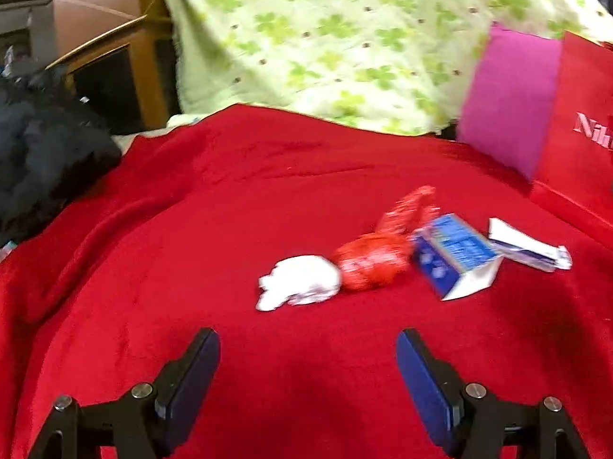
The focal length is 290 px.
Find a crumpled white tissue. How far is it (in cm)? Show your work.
Position in the image: (297, 284)
Edges: (259, 287), (340, 273)
Apparent size = sqrt((340 - 259)**2 + (287 - 273)**2) = 82 px
Real size ~ 7.9 cm
Depth = focal length * real size / apparent size = 290 * 7.9 / 82 = 27.9 cm
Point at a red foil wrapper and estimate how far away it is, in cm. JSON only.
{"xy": [373, 257], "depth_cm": 27.7}
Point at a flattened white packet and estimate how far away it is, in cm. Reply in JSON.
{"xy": [527, 248], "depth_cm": 27.7}
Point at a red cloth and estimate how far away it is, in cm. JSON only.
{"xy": [211, 234], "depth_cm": 40.3}
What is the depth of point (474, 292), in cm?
26.8
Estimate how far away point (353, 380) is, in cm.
22.2
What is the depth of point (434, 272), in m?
0.281
